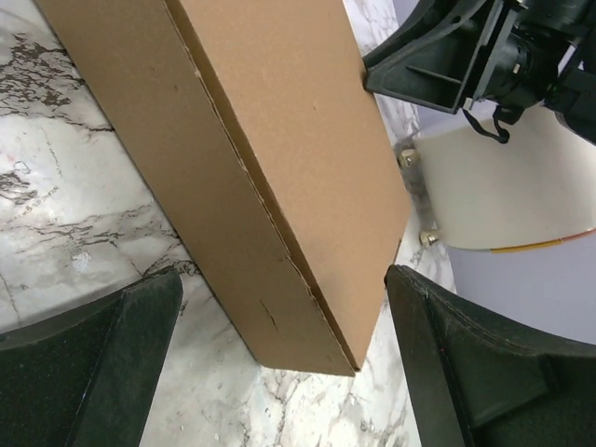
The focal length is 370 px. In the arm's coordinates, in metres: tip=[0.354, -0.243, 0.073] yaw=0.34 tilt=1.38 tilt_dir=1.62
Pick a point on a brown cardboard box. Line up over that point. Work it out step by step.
Brown cardboard box: pixel (237, 104)
Going straight down, the gripper lands at: (186, 289)
Gap right in the image ~ -0.039 m, ignoring height (the point only appears right of the landing spot because of the viewpoint)
Gap up in the image ~ 0.056 m
Image right, in the arm's axes = (cos(yaw), sin(yaw)) = (cos(0.34), sin(0.34)) = (0.943, 0.333)
Image up, in the arm's axes = (-sin(yaw), cos(yaw)) = (-0.333, 0.943)
Move = gap right * image right + gap up * image up = -0.039 * (0.943, 0.333) + 0.056 * (-0.333, 0.943) = (-0.055, 0.040) m
Goal = tip + move = (0.354, -0.243) + (-0.055, 0.040) = (0.299, -0.203) m
Distance to move = sqrt((-0.055)**2 + 0.040**2) = 0.068 m
Lined up before the move (within 0.02 m)? 0.068 >= 0.02, so no
